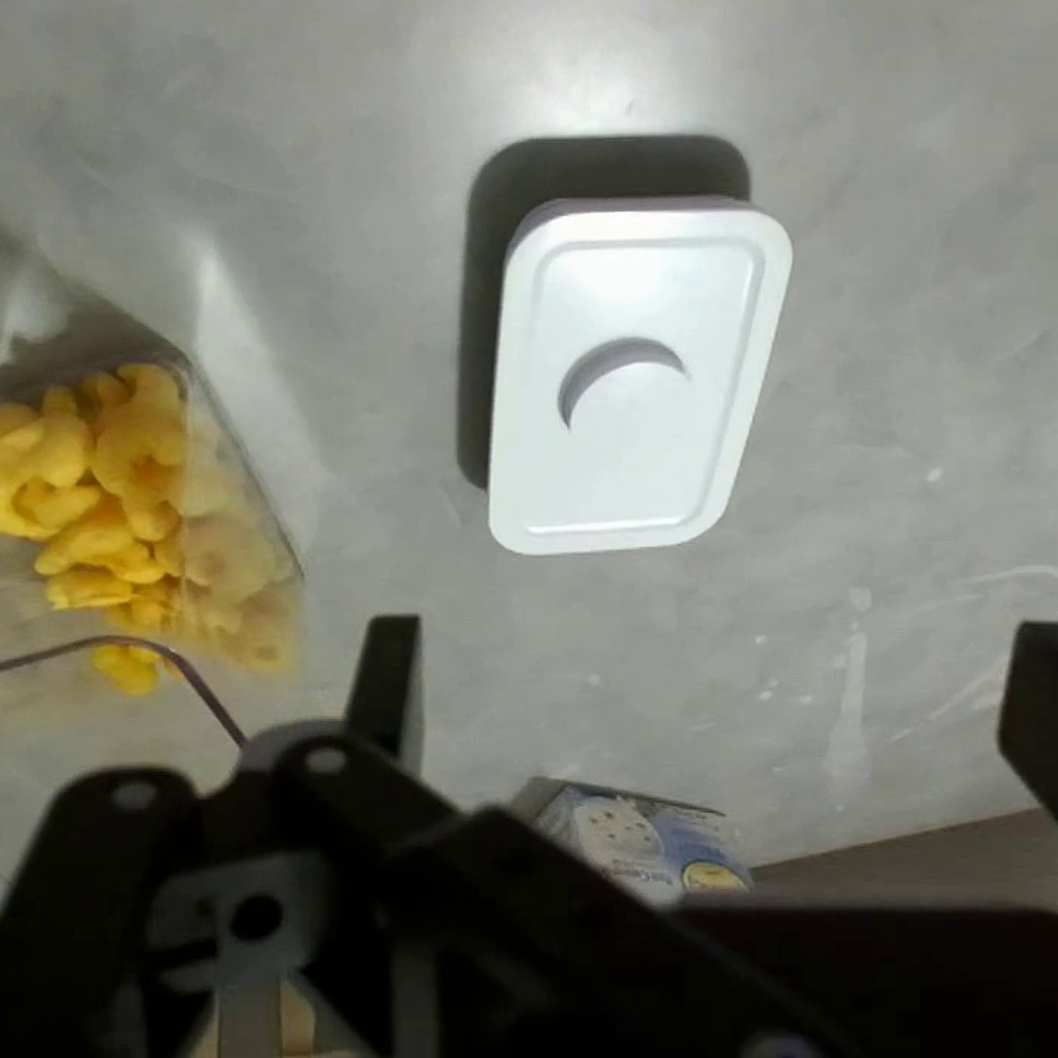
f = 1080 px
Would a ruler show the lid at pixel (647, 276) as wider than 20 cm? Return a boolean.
false
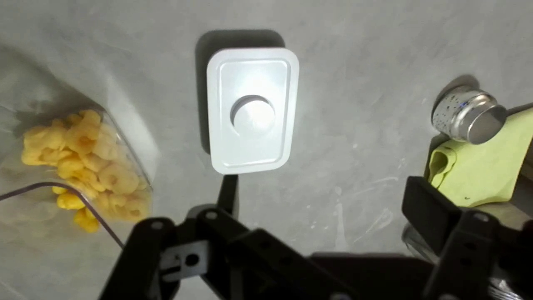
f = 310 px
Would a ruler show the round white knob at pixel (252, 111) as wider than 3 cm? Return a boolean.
true
